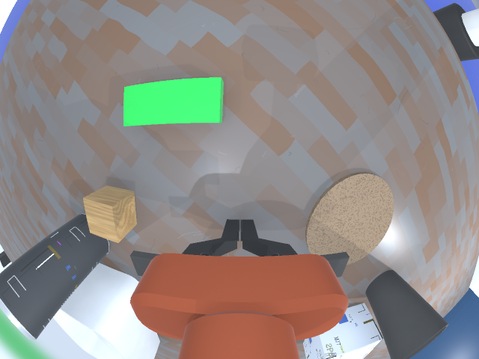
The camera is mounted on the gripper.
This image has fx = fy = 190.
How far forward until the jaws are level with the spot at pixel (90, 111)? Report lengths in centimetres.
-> 0.7 cm
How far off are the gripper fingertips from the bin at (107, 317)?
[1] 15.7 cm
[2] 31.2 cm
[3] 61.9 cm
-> [1]
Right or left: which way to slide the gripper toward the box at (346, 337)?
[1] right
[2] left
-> [1]
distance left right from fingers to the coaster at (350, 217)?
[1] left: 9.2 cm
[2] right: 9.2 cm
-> [2]
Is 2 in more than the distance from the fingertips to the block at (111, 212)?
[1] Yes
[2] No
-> [2]
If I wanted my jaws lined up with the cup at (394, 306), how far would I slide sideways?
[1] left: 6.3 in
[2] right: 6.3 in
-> [2]
